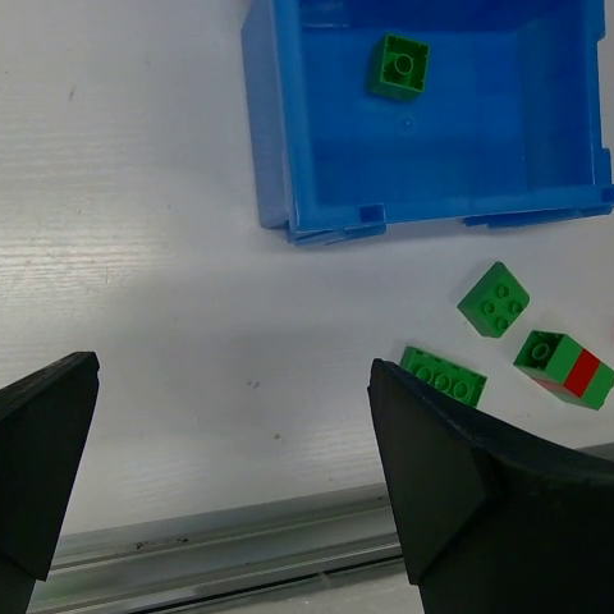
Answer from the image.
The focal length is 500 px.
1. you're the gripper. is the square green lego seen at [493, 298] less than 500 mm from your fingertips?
Yes.
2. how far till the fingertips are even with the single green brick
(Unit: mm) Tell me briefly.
Approx. 252 mm.
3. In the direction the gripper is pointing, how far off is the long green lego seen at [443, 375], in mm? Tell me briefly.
Roughly 108 mm.
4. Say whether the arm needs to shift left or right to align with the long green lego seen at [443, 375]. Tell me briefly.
Right!
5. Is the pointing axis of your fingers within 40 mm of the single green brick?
No.
